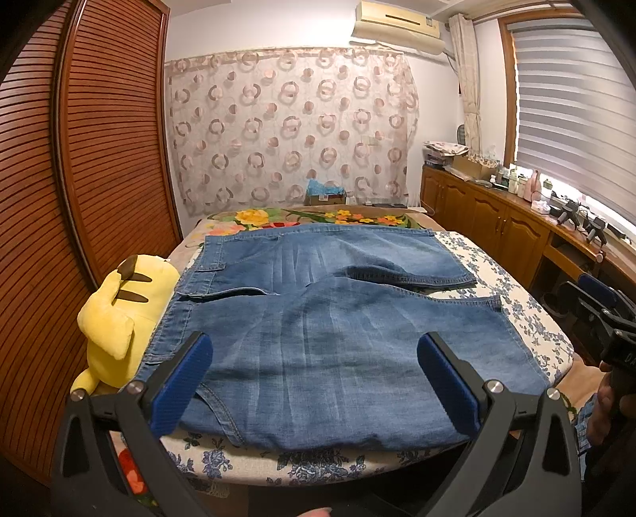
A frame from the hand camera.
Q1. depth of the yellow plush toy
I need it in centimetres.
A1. Roughly 39.5 cm.

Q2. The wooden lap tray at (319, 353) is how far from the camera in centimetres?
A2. I don't see any wooden lap tray in this image.

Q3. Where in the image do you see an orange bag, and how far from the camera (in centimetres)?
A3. This image doesn't seem to have an orange bag in it.

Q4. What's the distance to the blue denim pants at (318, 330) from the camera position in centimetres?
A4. The depth is 26.7 cm.

